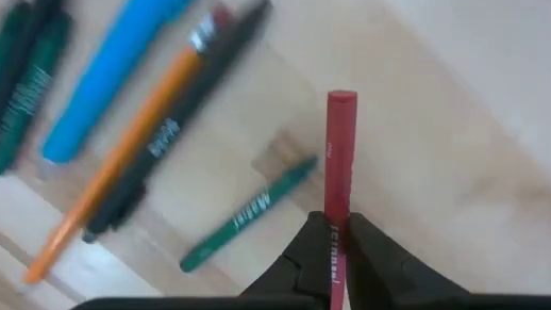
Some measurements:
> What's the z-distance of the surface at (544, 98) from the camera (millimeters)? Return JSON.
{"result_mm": 131}
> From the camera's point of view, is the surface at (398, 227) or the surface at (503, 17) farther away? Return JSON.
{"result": "surface at (398, 227)"}
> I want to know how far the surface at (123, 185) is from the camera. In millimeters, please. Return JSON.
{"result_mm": 167}
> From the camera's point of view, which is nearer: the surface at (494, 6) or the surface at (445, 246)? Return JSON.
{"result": "surface at (494, 6)"}
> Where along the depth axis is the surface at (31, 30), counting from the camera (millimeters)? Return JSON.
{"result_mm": 158}
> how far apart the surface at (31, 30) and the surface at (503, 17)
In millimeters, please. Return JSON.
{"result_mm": 194}
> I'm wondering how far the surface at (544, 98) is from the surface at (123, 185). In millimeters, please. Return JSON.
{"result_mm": 186}
